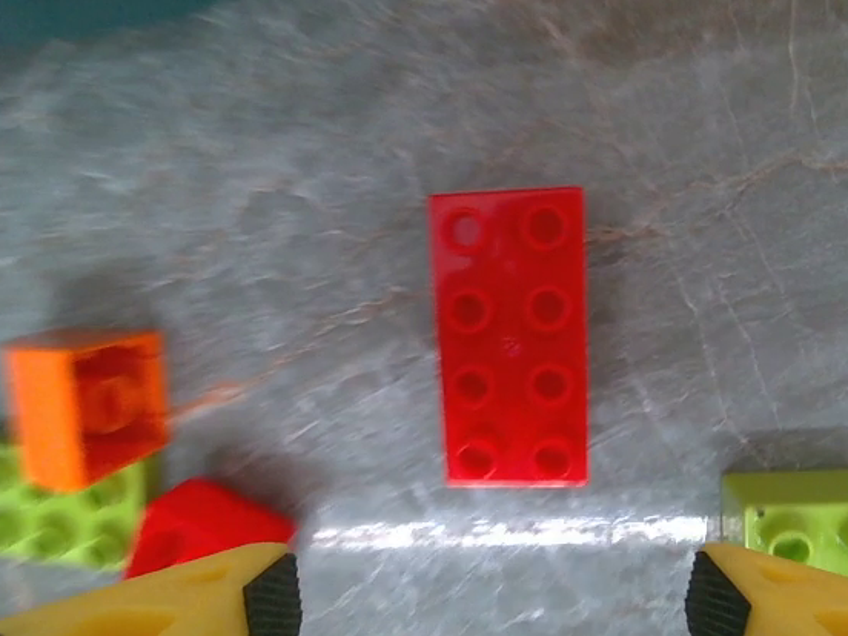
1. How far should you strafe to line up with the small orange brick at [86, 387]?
9.1 centimeters to the left
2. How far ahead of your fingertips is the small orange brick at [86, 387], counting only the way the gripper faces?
approx. 4.7 centimeters
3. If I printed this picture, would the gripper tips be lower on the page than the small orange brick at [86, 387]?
yes
